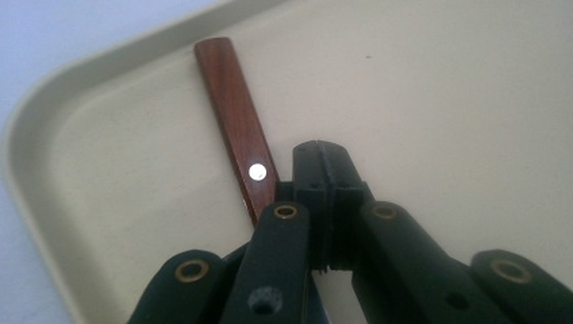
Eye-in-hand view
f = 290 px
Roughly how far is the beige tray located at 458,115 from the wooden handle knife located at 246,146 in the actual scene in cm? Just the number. 10.4
